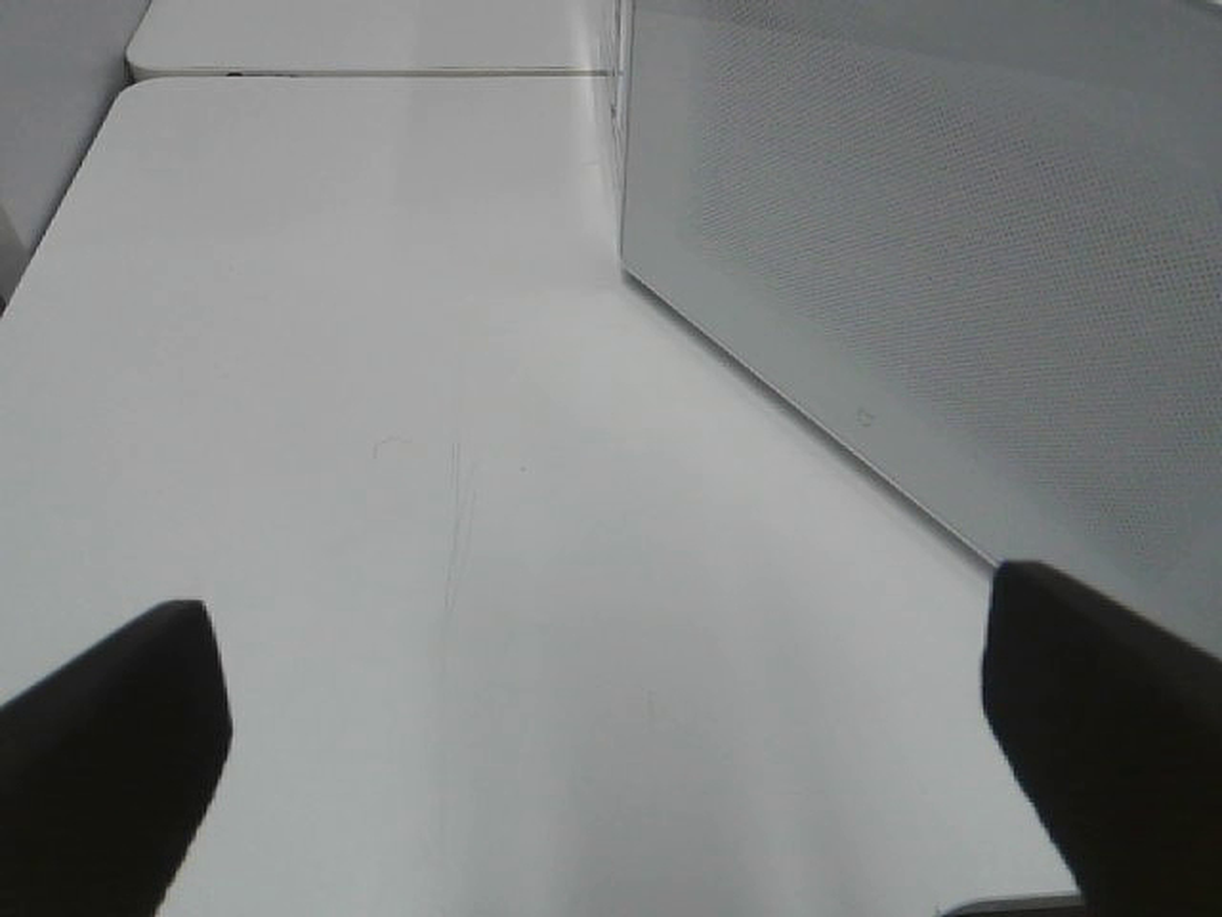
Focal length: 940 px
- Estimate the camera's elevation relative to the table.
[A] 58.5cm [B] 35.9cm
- [B]
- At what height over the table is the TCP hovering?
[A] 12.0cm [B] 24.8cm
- [B]
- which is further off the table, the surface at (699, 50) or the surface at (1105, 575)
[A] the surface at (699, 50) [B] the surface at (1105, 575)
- [A]
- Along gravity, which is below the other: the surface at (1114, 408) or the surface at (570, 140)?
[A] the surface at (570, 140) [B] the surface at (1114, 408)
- [A]
